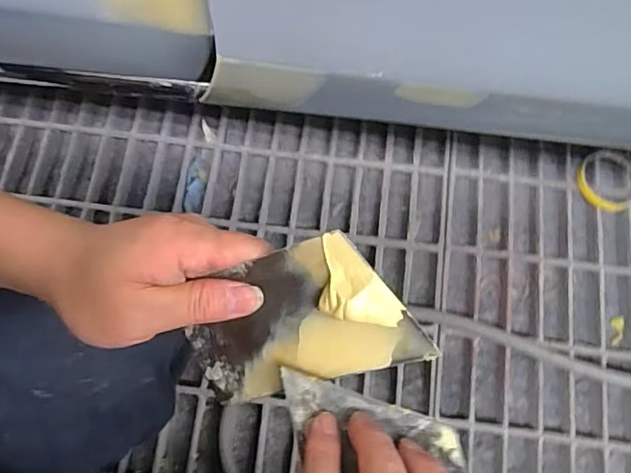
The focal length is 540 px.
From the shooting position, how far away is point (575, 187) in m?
0.743

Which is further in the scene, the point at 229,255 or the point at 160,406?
the point at 160,406

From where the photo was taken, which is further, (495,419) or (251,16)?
(495,419)

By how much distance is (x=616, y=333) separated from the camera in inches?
27.52

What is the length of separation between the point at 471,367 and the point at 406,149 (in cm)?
31.3

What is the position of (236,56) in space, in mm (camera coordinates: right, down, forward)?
(-47, -107, 323)

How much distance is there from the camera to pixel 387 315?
245mm

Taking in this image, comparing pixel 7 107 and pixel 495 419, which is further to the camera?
pixel 7 107

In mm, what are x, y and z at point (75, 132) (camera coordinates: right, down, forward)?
(-339, -147, 763)

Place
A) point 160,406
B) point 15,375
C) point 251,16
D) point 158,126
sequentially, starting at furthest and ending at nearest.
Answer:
point 158,126 > point 160,406 > point 15,375 > point 251,16

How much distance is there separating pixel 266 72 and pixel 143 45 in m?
0.094

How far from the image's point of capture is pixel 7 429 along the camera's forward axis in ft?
1.077

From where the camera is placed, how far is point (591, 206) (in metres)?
0.737

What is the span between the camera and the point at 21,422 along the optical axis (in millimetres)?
331

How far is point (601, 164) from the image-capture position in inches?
29.31

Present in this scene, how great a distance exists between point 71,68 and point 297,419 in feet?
1.151

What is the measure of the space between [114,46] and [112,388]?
0.766 ft

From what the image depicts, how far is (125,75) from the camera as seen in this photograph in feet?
1.467

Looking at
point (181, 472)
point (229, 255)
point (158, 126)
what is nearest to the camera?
point (229, 255)

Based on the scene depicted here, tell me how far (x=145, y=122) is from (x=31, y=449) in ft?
1.788

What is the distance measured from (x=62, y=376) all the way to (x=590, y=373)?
0.579m

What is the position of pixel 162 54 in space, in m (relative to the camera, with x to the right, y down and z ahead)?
(-0.107, -0.127, 0.379)

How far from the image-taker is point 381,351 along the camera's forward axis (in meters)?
0.258
